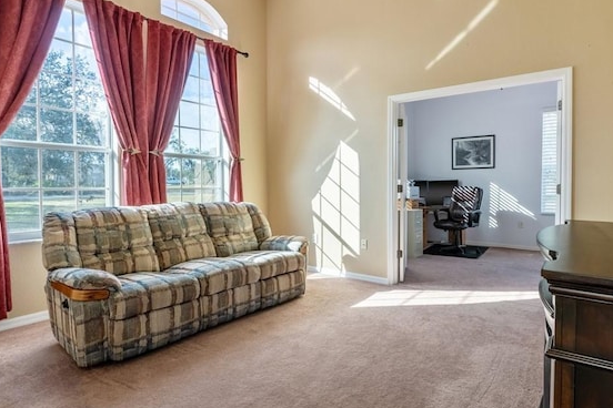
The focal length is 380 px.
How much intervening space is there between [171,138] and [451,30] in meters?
3.14

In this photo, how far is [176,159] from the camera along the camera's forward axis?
13.9 ft

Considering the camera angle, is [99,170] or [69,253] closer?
[69,253]

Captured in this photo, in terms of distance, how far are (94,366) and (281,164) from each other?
3.27m

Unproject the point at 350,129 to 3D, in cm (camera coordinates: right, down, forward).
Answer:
(52, -89, 441)

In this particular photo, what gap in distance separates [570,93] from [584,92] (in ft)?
0.33

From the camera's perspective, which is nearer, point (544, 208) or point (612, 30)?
point (612, 30)

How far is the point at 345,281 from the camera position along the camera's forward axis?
171 inches

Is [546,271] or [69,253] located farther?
[69,253]

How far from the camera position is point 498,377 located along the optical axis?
2140 millimetres

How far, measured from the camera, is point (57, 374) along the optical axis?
228cm

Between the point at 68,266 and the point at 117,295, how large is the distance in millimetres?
533

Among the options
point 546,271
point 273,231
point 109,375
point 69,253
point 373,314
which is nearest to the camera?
point 546,271

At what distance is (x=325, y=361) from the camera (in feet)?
7.81

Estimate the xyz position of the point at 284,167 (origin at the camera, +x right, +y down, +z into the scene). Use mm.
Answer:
(-288, -486, 5049)

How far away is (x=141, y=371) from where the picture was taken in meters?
2.29

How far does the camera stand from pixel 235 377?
2.20 m

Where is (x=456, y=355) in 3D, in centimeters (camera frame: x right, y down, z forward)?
(98, 98, 243)

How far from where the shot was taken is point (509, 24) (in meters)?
3.36

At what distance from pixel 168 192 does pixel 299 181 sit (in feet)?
5.31

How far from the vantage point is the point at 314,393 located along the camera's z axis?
6.65 ft

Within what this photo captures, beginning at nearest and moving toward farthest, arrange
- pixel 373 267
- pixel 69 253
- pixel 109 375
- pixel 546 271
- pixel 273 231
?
pixel 546 271 → pixel 109 375 → pixel 69 253 → pixel 373 267 → pixel 273 231

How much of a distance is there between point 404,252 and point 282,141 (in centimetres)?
215
